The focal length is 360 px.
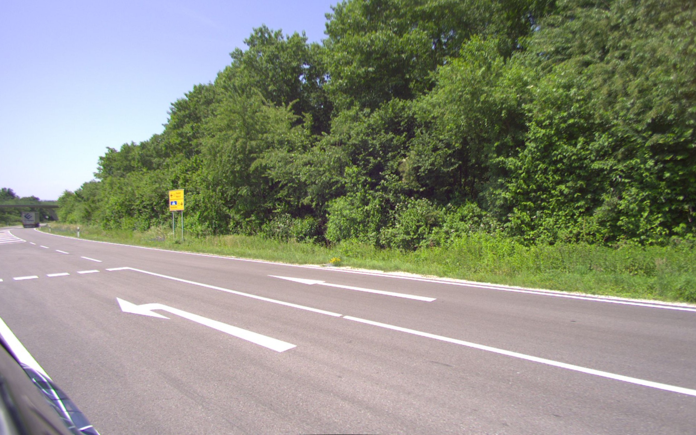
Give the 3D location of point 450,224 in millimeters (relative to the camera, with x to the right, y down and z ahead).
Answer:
(4206, 320, 14183)

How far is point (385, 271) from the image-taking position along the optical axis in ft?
34.8

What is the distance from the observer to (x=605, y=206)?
404 inches

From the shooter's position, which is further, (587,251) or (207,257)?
(207,257)

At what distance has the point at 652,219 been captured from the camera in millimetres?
9831

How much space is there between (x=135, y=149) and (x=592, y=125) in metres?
85.8

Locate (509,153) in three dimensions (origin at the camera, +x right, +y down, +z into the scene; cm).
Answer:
(581, -212, 1256)

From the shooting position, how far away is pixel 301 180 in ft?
64.0

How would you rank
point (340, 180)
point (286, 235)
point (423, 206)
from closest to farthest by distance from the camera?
point (423, 206), point (340, 180), point (286, 235)

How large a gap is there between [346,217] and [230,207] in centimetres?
1347

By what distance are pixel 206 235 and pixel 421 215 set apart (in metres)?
16.8

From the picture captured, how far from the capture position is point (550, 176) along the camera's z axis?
1155 centimetres

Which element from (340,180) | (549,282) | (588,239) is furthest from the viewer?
(340,180)

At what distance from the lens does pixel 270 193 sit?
874 inches

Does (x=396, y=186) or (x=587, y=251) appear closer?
(x=587, y=251)

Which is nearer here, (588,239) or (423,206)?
(588,239)

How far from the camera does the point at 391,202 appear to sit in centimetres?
1681

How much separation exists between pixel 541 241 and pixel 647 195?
2.93 metres

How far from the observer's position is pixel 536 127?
12.0m

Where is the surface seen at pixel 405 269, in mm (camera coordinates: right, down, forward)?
(1865, 1551, 10827)

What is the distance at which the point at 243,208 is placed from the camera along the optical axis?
76.6ft

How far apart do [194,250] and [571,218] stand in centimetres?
1735

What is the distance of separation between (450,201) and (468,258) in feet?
16.7
